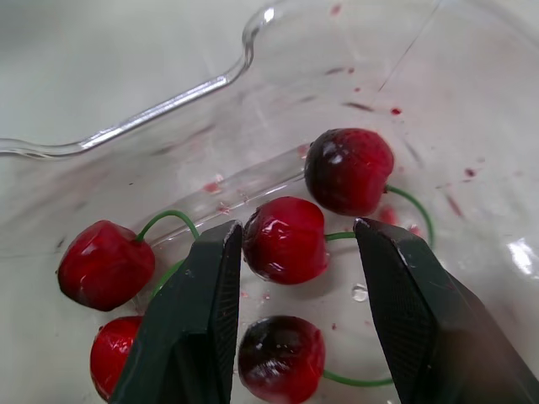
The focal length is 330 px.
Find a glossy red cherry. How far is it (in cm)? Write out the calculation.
Location: (349, 162)
Edges: (330, 209), (362, 130)
Apparent span = √((362 - 330)² + (209 - 130)²) = 85 px
Real span ≈ 3.1 cm
Depth = focal length × real span / apparent span = 330 × 3.1 / 85 = 12.0 cm
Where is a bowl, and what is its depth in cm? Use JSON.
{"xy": [472, 151], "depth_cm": 13.2}
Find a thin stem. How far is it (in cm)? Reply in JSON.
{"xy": [390, 188], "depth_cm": 12.9}
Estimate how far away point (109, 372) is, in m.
0.102
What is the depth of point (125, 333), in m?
0.107
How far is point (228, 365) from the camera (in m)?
0.072
